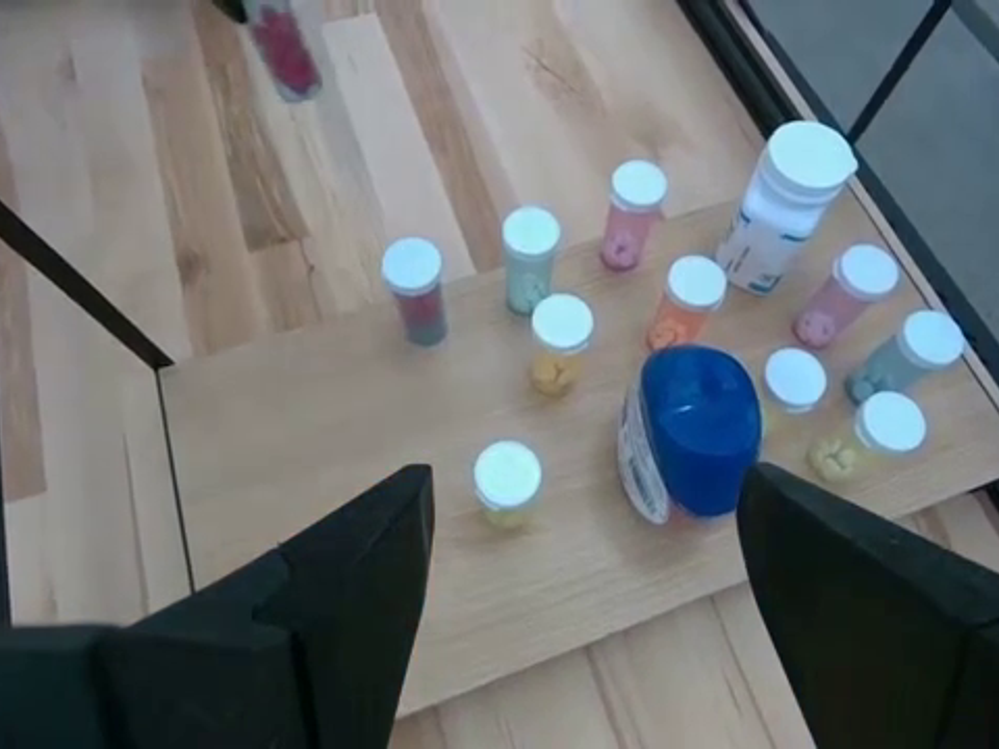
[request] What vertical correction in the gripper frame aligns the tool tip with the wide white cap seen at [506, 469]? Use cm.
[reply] 7.2 centimetres down
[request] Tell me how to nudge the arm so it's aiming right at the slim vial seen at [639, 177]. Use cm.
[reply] 4.4 centimetres right and 3.0 centimetres up
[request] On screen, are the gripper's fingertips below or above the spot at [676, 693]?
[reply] Above
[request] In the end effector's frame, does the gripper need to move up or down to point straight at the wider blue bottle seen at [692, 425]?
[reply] Down
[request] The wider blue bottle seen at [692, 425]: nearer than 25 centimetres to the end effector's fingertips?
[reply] Yes
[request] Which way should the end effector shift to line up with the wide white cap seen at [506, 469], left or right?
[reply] Left
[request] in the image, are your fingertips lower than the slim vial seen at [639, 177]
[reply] Yes
